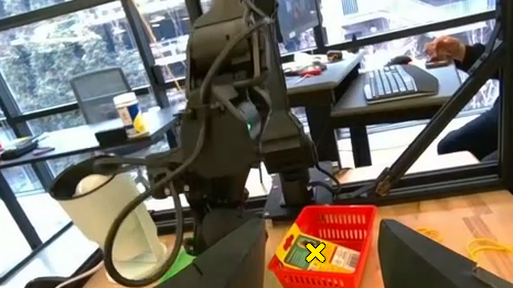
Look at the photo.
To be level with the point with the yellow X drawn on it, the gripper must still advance thirty-two centimetres.
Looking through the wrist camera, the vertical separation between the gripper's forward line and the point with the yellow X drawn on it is twenty-one centimetres down.
